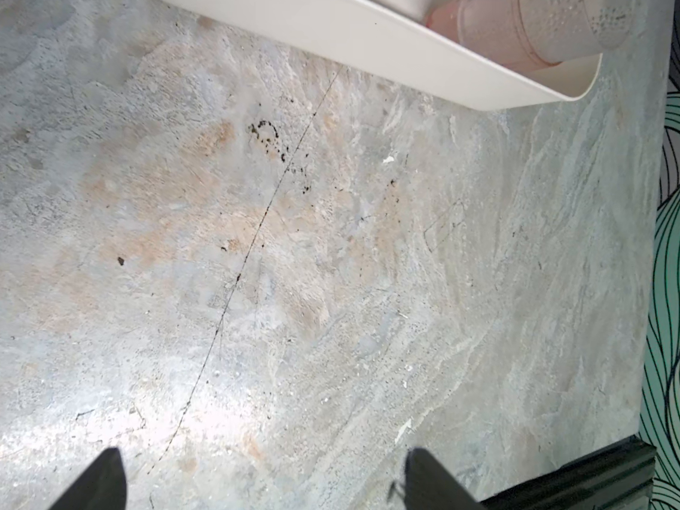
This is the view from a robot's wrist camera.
The nearer to the camera, of the surface at (x=238, y=17) and the surface at (x=204, y=382), is the surface at (x=238, y=17).
Taking the surface at (x=122, y=9) as the reference, the surface at (x=319, y=99) is farther away by 8.5 centimetres.
The estimated depth of the surface at (x=238, y=458) from the camera is 25.2 centimetres.
The distance between the lens and the surface at (x=555, y=283) is 49.5 centimetres.
Judging by eye, the surface at (x=196, y=436) is 23.2 centimetres from the camera.
